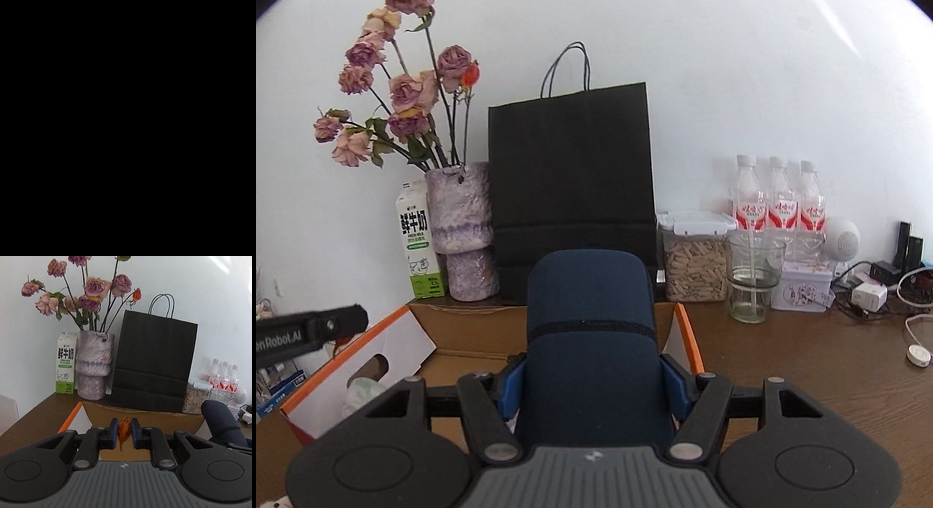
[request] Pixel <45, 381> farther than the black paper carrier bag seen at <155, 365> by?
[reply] Around 154 millimetres
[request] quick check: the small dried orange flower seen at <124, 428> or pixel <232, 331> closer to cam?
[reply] The small dried orange flower seen at <124, 428>
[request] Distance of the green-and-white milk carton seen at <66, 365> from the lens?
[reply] Around 505 millimetres
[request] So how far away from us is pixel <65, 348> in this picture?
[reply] Around 489 millimetres
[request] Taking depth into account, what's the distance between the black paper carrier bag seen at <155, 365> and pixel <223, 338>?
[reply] Around 383 millimetres
